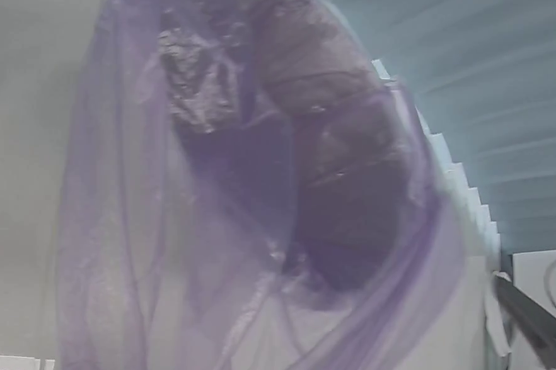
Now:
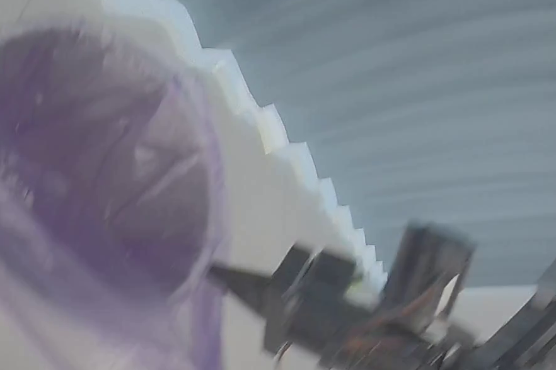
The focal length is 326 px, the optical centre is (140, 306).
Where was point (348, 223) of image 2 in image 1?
[463, 181]
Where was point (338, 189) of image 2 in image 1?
[451, 145]
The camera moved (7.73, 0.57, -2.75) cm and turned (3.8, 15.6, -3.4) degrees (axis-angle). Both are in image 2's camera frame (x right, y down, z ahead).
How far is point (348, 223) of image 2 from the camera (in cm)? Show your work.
Same point in image 1: (463, 181)
Lens distortion: too large to triangulate
Depth ~ 117.8 cm
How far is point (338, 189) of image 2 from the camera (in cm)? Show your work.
Same point in image 1: (451, 145)
Lens distortion: too large to triangulate
Depth ~ 102.4 cm
